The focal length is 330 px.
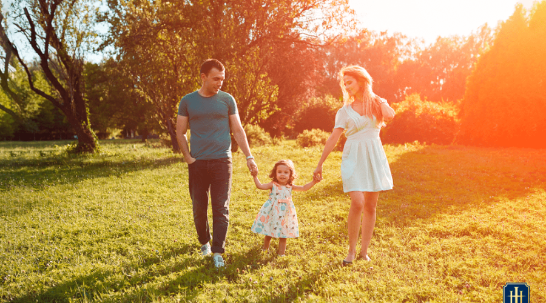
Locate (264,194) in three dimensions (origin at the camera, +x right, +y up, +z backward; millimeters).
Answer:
(-193, -1020, -7730)

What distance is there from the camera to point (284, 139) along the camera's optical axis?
2828cm

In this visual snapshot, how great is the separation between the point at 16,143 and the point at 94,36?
81.5 feet

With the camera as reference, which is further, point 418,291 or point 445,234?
point 445,234

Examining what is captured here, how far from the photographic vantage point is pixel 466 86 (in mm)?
16422

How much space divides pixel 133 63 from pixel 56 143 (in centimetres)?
2357

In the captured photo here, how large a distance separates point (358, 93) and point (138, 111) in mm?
32075

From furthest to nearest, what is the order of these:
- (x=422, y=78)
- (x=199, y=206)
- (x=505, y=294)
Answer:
1. (x=422, y=78)
2. (x=199, y=206)
3. (x=505, y=294)

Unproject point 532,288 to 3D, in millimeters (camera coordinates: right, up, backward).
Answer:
(2593, -1368, -3287)

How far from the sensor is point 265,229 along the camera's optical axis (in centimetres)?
429

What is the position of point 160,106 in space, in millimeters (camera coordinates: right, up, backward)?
(-4838, 1917, -14133)

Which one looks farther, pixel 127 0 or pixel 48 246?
pixel 127 0

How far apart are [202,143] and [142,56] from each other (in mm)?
10892

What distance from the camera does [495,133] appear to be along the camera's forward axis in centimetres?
1468

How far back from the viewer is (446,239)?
4.76 meters

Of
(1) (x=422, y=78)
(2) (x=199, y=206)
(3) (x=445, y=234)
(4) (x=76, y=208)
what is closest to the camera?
(2) (x=199, y=206)

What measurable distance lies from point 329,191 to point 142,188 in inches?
188

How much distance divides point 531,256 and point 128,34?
46.5ft

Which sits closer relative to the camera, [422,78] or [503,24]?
[503,24]

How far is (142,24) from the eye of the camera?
43.3 ft

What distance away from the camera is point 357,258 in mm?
4109

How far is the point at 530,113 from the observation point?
13.5 meters

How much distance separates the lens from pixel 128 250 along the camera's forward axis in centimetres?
452
